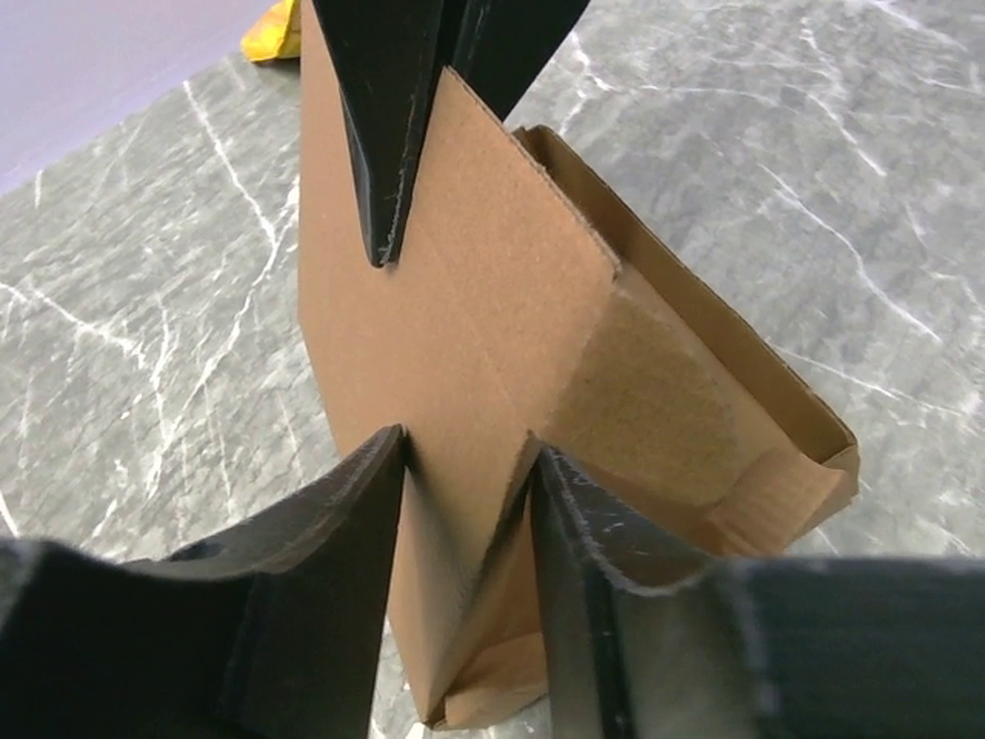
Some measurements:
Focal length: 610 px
| side offset from the jaws to the paper box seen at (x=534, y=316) | right: 0.013 m |
| the paper box distance to camera | 0.088 m |
